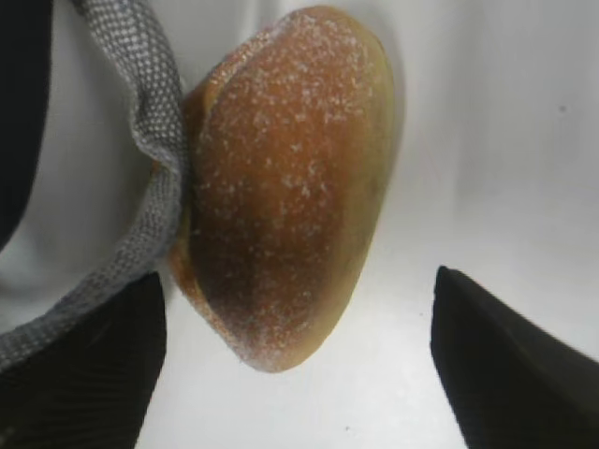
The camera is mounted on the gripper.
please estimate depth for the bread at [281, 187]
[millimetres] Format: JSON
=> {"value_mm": 123}
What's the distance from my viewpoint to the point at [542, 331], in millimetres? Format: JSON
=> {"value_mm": 89}
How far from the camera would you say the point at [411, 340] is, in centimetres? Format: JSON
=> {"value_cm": 17.7}
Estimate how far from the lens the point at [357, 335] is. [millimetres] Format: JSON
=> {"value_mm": 183}
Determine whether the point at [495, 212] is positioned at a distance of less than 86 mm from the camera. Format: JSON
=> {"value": false}
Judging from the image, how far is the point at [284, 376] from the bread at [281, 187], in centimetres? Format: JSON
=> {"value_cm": 10.6}
